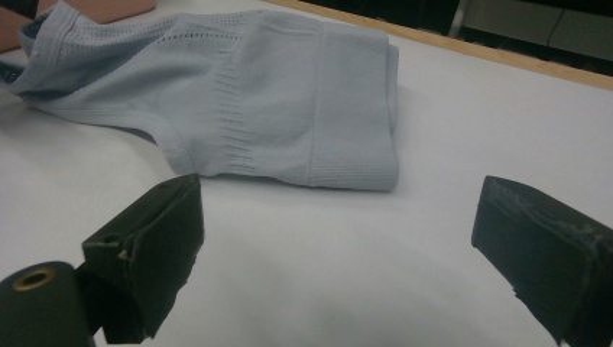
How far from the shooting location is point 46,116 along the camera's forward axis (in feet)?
0.850

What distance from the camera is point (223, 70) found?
22.9 cm

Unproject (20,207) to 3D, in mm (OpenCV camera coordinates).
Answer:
(-177, 21, 193)

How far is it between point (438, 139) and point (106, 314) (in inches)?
9.71

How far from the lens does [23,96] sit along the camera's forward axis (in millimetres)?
257

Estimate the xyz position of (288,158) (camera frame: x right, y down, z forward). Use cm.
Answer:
(-1.2, -1.0, 20.8)

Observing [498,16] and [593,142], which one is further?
[498,16]

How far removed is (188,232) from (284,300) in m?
0.092

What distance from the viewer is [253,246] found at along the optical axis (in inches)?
7.07

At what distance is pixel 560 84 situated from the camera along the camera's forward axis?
328mm

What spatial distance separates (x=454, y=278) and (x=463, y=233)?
0.032m

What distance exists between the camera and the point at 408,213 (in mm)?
199

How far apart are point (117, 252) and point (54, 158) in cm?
22.1

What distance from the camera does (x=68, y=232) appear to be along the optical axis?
0.597 ft

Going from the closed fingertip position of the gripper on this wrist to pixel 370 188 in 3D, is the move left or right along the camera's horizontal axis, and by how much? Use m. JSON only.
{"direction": "right", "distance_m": 0.034}

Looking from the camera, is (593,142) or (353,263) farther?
(593,142)

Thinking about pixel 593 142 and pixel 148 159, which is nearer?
pixel 148 159

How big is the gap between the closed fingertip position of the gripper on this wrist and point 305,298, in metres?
0.074

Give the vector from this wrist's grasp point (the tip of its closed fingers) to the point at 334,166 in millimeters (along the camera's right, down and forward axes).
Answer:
(10, -10, 92)

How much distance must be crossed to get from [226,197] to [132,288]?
0.468 ft

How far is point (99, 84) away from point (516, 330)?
31.5 centimetres

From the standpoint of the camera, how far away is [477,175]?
225mm

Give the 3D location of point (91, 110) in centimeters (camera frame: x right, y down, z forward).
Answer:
(-17.2, -5.0, 25.0)

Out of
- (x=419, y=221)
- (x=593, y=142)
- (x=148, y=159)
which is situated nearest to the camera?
(x=419, y=221)

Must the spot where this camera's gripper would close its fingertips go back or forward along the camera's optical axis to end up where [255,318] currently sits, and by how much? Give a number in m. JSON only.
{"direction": "forward", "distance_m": 0.039}

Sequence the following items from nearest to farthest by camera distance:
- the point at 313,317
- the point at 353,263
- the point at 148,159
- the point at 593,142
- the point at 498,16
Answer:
the point at 313,317 → the point at 353,263 → the point at 148,159 → the point at 593,142 → the point at 498,16

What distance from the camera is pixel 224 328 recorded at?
0.148 meters
